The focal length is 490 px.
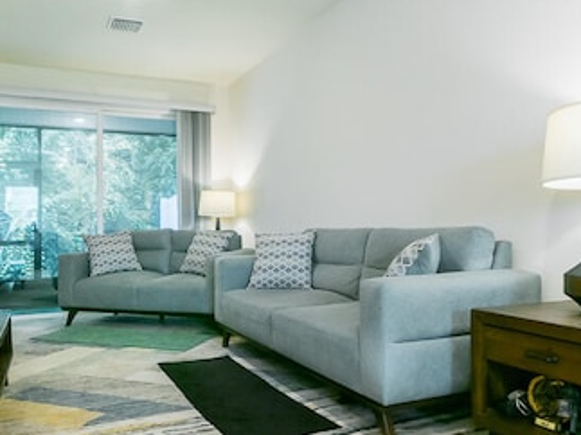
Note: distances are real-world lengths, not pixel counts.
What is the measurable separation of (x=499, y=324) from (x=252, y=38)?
3.49 meters

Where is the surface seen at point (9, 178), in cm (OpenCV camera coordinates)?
(-289, -39, 492)

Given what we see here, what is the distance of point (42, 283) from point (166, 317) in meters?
1.51

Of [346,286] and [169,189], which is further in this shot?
[169,189]

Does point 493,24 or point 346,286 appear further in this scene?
point 346,286

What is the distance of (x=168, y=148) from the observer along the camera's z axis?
5664 mm

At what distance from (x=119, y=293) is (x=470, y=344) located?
122 inches

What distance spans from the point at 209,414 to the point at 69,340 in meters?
1.99

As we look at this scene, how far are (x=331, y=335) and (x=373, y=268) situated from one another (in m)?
0.95

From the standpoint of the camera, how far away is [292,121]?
14.7ft

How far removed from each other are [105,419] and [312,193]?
255cm

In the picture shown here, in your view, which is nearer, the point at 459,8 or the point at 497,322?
the point at 497,322

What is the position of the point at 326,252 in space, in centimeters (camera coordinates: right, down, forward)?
(24, 26, 352)

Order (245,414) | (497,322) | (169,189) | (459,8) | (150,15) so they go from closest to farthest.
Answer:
1. (497,322)
2. (245,414)
3. (459,8)
4. (150,15)
5. (169,189)

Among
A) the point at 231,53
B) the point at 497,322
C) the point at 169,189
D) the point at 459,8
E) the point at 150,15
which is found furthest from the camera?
the point at 169,189

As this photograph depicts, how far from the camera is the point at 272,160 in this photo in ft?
15.9

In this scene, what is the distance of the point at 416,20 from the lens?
3.08m

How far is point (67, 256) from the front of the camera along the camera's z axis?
4386 millimetres

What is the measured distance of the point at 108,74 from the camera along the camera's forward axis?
17.3 feet

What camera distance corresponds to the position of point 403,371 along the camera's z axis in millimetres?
1910

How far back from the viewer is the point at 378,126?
3.39m

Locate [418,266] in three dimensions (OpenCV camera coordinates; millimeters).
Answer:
(574, 232, 2294)

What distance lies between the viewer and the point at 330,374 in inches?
86.1
